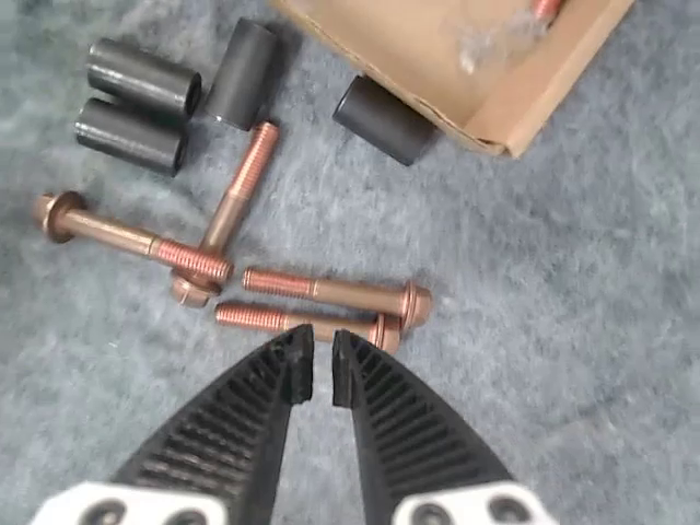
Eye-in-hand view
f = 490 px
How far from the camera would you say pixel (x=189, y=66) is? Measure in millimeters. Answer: 183 mm.
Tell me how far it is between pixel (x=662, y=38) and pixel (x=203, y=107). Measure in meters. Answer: I'd say 0.176 m.
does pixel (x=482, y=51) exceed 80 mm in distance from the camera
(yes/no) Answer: yes
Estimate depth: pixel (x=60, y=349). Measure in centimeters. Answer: About 20.3 cm.
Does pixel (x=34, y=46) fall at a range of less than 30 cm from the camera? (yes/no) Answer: yes
